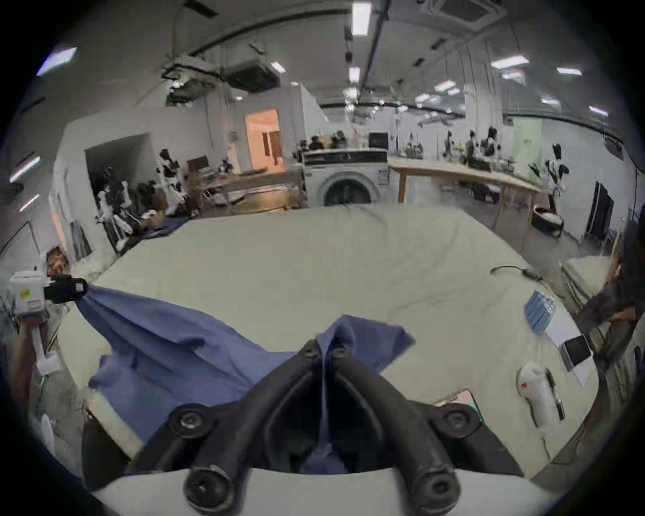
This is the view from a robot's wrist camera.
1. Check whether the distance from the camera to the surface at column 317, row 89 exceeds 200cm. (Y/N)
Y
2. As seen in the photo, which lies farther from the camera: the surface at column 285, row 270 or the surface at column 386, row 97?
The surface at column 386, row 97
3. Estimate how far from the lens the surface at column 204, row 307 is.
41cm
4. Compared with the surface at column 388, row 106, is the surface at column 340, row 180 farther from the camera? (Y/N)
N
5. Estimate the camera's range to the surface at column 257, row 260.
57cm
